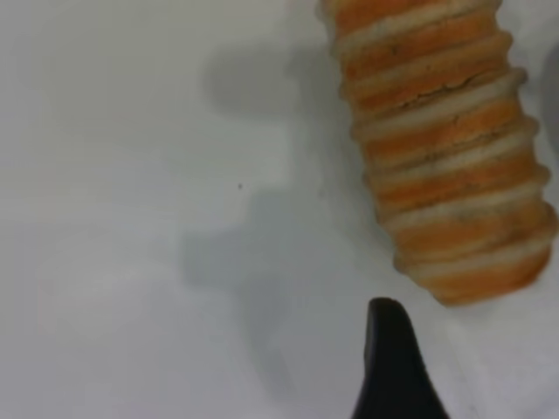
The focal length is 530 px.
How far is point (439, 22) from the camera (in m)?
0.189
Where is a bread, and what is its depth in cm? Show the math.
Position in the image: (438, 158)
Opposite edges: (364, 159), (532, 118)
Span in the image = sqrt((532 - 364)**2 + (159 - 118)**2) = 173 px
Real span ~ 6.2 cm
Depth = focal length * real span / span in the image = 530 * 6.2 / 173 = 19.0 cm
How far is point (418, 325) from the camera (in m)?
0.249
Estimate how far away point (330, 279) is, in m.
0.248
